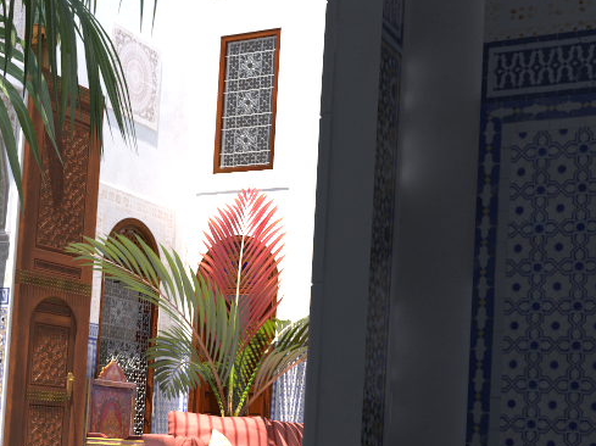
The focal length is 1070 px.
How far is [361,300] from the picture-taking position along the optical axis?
1.40m

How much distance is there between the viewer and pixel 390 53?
172 centimetres

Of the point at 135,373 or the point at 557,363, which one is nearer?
the point at 557,363

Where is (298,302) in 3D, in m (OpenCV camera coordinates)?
(0.00, 0.52, 6.97)

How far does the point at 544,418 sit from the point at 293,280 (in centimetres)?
548

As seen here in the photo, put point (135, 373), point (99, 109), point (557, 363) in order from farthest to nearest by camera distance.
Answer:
point (135, 373)
point (99, 109)
point (557, 363)

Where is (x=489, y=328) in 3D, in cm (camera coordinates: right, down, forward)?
(29, 16, 161)

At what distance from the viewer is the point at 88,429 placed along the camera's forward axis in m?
6.16

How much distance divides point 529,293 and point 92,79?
1509 mm

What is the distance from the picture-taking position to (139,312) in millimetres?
7085

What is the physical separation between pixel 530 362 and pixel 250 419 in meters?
4.26

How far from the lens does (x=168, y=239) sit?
7.21 meters

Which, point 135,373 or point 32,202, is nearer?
point 32,202

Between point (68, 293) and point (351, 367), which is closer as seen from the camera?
point (351, 367)

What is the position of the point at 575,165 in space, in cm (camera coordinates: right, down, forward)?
(41, -8, 160)

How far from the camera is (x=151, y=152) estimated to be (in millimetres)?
7101

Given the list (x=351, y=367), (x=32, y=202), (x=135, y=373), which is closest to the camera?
(x=351, y=367)

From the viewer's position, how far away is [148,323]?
704 cm

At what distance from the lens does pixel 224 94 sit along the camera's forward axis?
759 cm

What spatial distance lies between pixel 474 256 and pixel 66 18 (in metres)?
1.45

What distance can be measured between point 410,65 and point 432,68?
0.04 meters

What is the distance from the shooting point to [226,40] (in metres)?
7.63

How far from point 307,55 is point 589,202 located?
5839 mm
